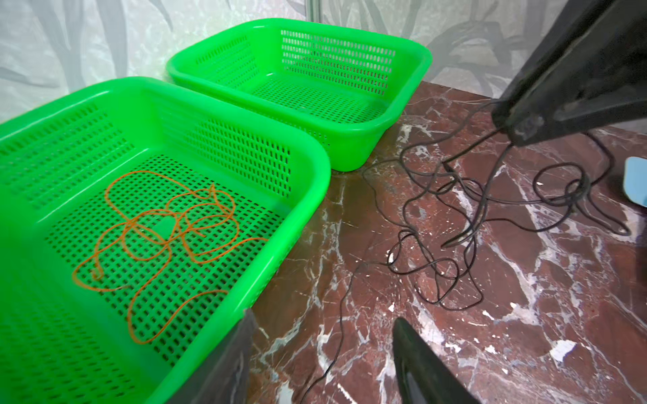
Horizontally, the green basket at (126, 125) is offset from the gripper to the left.
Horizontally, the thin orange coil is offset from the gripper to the left.
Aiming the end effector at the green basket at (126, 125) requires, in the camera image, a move up.
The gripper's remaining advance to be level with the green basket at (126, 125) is 30 cm.
